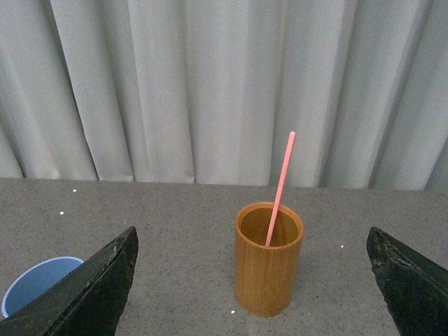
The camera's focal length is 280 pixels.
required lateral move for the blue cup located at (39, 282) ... left
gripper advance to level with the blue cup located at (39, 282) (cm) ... 13.0
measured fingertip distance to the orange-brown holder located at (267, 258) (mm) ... 224
